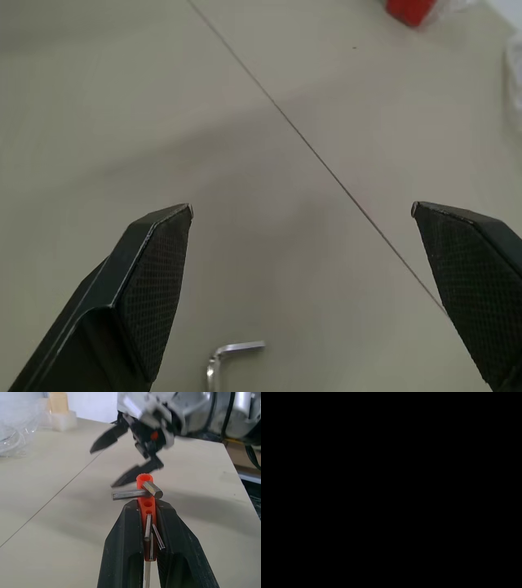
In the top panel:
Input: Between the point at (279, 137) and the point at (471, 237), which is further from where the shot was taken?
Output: The point at (279, 137) is farther.
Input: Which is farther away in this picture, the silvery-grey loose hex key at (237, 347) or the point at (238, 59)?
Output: I think the point at (238, 59).
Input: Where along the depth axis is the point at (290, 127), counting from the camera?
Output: Around 0.247 meters.
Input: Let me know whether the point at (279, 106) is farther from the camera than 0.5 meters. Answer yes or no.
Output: no
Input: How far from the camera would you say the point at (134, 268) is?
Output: Estimated at 0.063 meters.
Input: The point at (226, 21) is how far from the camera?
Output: The camera is 0.286 meters from the point at (226, 21).
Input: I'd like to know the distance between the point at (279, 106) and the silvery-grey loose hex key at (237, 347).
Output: approx 0.179 meters
